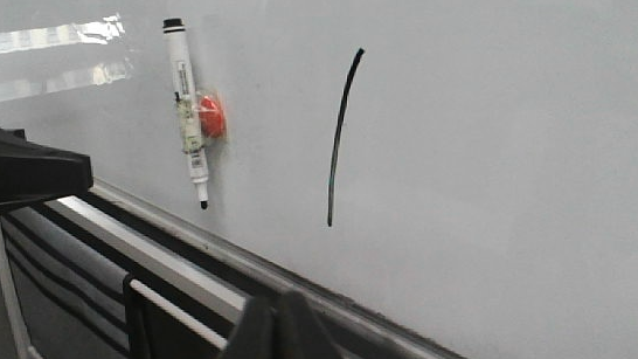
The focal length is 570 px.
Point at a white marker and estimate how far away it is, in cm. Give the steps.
Position in the image: (174, 30)
Edges: (172, 19), (204, 208)
Size in pixels = √((204 − 172)² + (208 − 19)²) = 192 px
Actual size ≈ 13.6 cm
Depth = focal length × actual size ÷ size in pixels = 570 × 13.6 ÷ 192 = 40.4 cm
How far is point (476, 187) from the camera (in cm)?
27.5
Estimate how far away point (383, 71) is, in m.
0.296
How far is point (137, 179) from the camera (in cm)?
53.5
